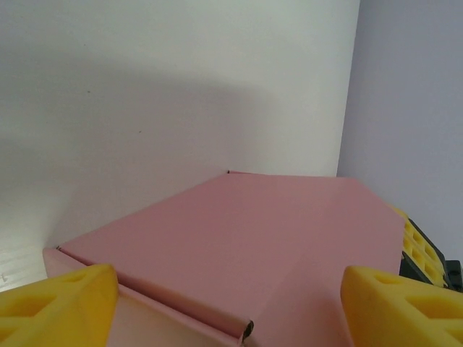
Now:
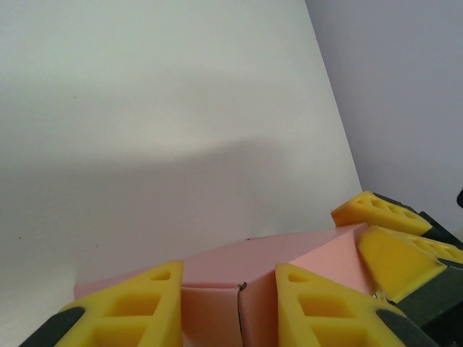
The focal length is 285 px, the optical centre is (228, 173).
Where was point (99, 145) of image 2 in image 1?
[163, 43]
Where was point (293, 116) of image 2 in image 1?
[306, 102]
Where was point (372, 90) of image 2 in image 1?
[374, 111]
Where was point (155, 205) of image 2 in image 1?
[185, 121]
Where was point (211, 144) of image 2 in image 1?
[242, 91]
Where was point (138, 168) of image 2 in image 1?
[184, 80]
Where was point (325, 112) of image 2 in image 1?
[329, 112]
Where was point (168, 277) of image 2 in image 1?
on the gripper
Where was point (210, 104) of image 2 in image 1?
[254, 55]
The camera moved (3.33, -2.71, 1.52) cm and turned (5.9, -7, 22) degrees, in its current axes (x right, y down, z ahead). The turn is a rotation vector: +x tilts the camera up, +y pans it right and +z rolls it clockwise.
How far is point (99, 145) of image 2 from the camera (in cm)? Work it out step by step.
Match in image 1: (163, 43)
Lens distortion: small
Corrected for the turn = (163, 43) rotated by (-5.9, 7, -22) degrees = (164, 104)
Shift in x = 164 - 99 = 65 px
Pixels from centre = 164 - 228 = -64 px
Depth = (focal length * move right - pixels from centre * move ahead) / shift = (285 * 3.33 - (-64) * 1.52) / 65 = (949.05 - (-97.28)) / 65 = 1046.33 / 65 = 16.1 cm
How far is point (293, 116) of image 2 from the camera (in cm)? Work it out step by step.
Match in image 1: (306, 102)
Lens distortion: small
Corrected for the turn = (306, 102) rotated by (-5.9, 7, -22) degrees = (314, 99)
Shift in x = 314 - 293 = 21 px
Pixels from centre = 314 - 228 = 86 px
Depth = (focal length * move right - pixels from centre * move ahead) / shift = (285 * 3.33 - 86 * 1.52) / 21 = (949.05 - 130.72) / 21 = 818.33 / 21 = 39.0 cm
